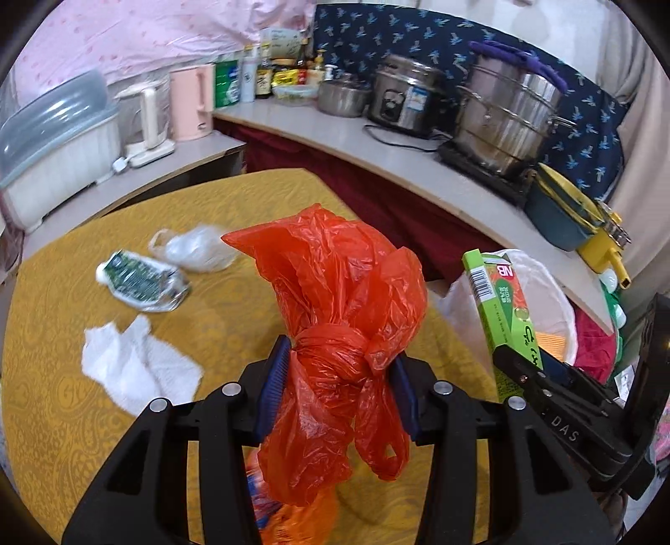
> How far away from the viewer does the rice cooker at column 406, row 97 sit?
roughly 62.9 cm
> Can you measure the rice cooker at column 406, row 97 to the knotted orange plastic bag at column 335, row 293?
roughly 77.0 cm
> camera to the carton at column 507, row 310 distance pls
roughly 17.9 cm
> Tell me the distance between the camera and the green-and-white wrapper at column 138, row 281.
roughly 24.3 cm
